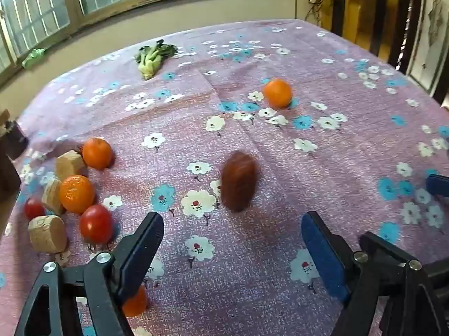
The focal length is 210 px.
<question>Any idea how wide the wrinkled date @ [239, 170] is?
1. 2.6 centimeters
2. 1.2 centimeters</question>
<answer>1. 2.6 centimeters</answer>
